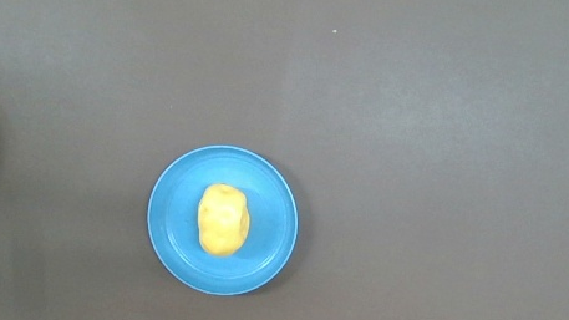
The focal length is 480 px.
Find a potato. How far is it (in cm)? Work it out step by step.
Pixel: (222, 221)
Endpoints: (223, 184), (223, 255)
Size in pixels = 255 - 184 = 71 px
True size ~ 9.1 cm
Depth = focal length * true size / size in pixels = 480 * 9.1 / 71 = 61.5 cm
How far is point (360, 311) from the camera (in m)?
0.673
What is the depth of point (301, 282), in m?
0.670
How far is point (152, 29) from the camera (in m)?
0.622
